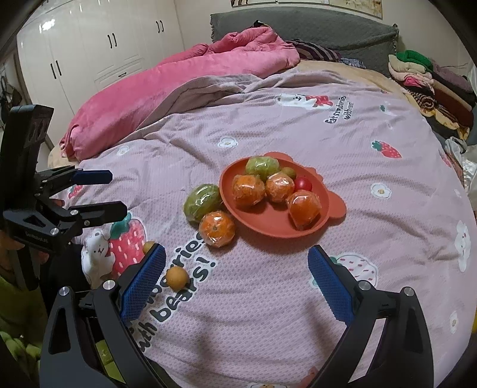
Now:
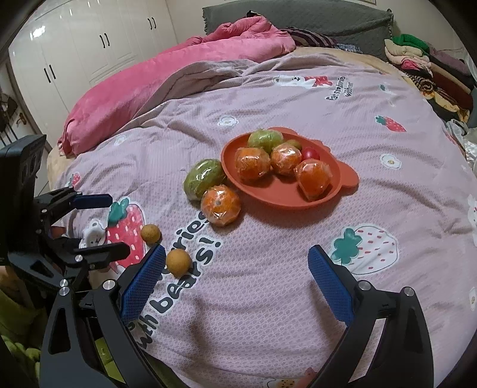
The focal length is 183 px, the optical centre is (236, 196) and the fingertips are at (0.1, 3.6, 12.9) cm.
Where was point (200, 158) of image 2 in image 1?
[200, 179]
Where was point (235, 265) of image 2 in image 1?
[228, 284]
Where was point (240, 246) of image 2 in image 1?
[232, 268]
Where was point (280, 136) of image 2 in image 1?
[276, 164]
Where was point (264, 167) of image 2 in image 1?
[258, 196]
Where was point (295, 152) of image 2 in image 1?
[288, 182]
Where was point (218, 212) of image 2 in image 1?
[214, 237]
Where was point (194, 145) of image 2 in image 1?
[194, 164]
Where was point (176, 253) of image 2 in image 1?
[175, 270]
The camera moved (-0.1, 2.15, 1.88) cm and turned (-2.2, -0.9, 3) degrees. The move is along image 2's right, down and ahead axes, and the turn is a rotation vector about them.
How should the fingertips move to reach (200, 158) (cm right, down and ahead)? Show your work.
In image 1: (200, 179)
Lens distortion: small
With the camera's turn undone = (200, 179) rotated by (2.2, 0.9, -3) degrees = (202, 174)
Shift in y = 174 - 158 = 16 px
Pixels from centre = 174 - 196 = -22 px
Depth = (focal length * move down - pixels from centre * move ahead) / shift = (183 * 2.15 - (-22) * 1.88) / 16 = (393.45 - (-41.36)) / 16 = 434.81 / 16 = 27.2 cm
Right of the camera ~ -5.4 cm
Down from the camera ~ -5.8 cm
Offset = (right, down, depth) - fingertips = (-5.4, -5.8, 27.2) - (0.1, 3.6, 12.9) = (-5.5, -9.4, 14.3) cm
Between the fingers? no
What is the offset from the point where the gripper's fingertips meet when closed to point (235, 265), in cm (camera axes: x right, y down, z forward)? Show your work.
In image 1: (228, 284)
Lens distortion: too large to triangulate
Depth by eye ~ 16.1 cm
Right of the camera ~ -0.1 cm
Down from the camera ~ 6.4 cm
Offset = (right, down, depth) - fingertips = (-0.1, 6.4, 16.1) - (0.1, 3.6, 12.9) = (-0.2, 2.8, 3.2) cm
Between the fingers? no
